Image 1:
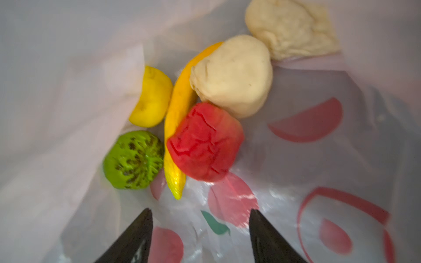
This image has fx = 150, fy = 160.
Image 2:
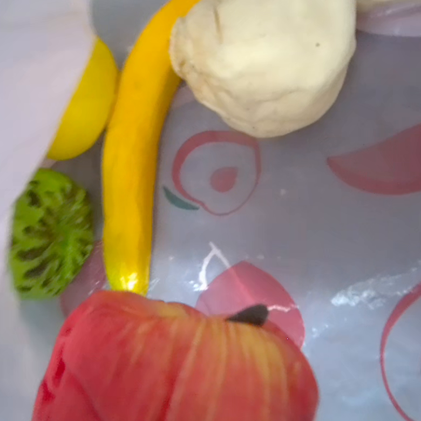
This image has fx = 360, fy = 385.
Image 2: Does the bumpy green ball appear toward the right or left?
left
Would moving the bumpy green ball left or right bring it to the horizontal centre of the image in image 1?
right
